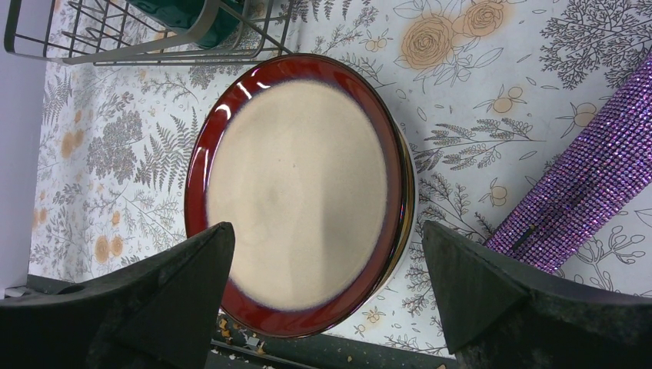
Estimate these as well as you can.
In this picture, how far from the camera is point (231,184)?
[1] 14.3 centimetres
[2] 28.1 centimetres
2
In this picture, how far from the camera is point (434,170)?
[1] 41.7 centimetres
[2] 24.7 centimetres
2
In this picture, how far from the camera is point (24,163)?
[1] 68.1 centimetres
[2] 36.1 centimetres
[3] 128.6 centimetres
1
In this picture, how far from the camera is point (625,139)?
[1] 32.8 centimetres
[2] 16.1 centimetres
2
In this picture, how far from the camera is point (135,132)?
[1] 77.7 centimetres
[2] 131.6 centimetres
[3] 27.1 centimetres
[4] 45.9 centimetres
4
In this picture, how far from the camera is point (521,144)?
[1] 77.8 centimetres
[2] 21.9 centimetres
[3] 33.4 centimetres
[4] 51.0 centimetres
2
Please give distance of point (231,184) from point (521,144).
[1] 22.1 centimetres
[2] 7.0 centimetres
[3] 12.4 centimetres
1
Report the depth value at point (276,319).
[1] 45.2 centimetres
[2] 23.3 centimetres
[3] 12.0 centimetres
2
